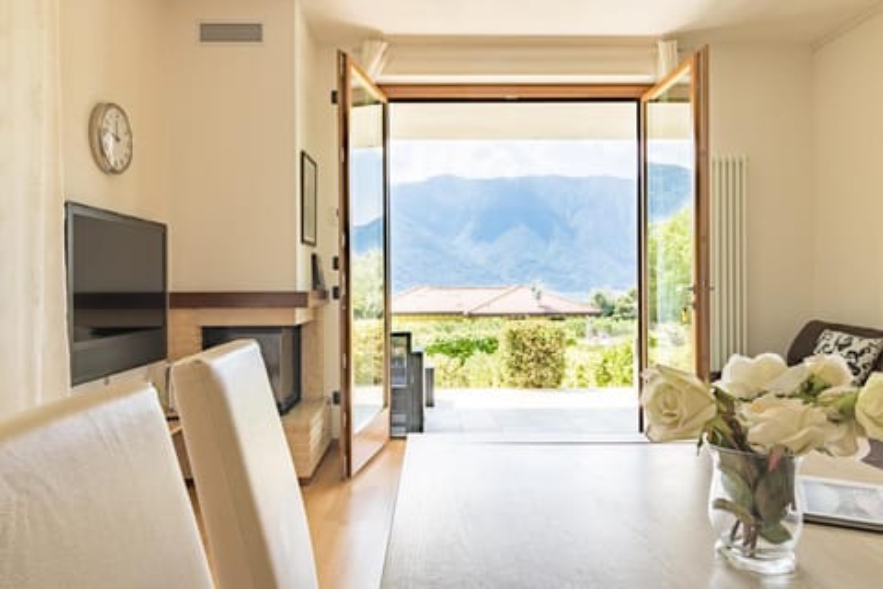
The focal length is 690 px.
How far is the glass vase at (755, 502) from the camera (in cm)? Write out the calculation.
Endpoints: (755, 454), (755, 572)
Real size ~ 16.4 cm
Size in pixels = 572 - 454 = 118 px
Depth = focal length * real size / size in pixels = 690 * 16.4 / 118 = 95.9 cm
